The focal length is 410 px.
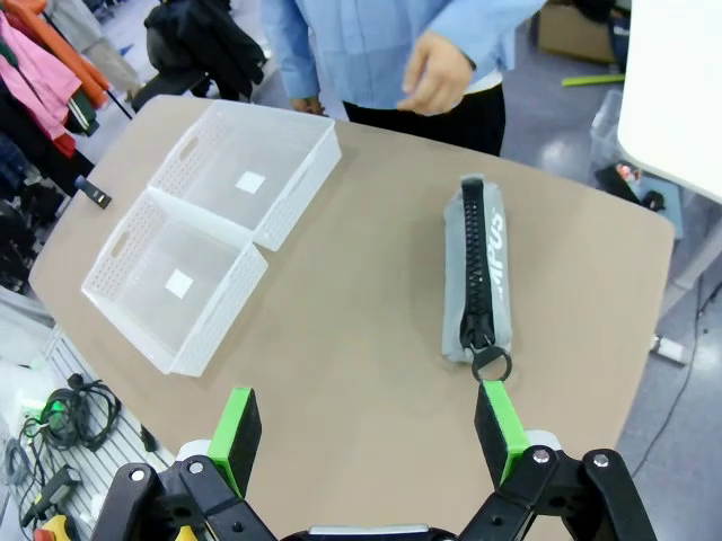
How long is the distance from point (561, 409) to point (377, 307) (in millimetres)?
255

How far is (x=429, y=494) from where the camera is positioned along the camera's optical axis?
403 millimetres

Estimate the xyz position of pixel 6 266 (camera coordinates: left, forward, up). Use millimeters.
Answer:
(2231, 1873, 73)

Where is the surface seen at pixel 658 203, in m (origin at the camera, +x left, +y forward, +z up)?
(-0.804, 0.895, 0.203)

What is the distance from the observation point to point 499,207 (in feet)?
1.565

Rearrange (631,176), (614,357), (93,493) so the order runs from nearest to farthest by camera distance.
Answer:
(614,357), (93,493), (631,176)

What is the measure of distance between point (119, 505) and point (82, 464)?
2.938 feet

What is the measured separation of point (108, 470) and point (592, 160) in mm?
1934

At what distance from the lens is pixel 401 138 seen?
622 mm

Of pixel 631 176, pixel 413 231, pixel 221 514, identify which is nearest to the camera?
pixel 221 514

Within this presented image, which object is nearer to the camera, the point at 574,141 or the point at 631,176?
the point at 631,176

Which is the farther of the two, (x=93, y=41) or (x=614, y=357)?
(x=93, y=41)

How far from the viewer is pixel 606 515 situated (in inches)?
2.97

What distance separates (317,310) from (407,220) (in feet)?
0.566

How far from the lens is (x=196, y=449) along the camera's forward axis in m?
0.112

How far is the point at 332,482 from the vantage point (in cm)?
43.5

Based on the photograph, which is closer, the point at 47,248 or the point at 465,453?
the point at 465,453

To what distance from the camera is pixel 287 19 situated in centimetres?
61.6

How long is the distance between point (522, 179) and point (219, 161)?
21.01 inches

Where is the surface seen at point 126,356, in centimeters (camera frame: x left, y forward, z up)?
(38.9, 59.5, -13.0)

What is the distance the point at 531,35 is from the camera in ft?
6.412

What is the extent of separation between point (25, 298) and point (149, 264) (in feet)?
6.542

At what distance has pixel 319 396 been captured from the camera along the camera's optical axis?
19.10 inches
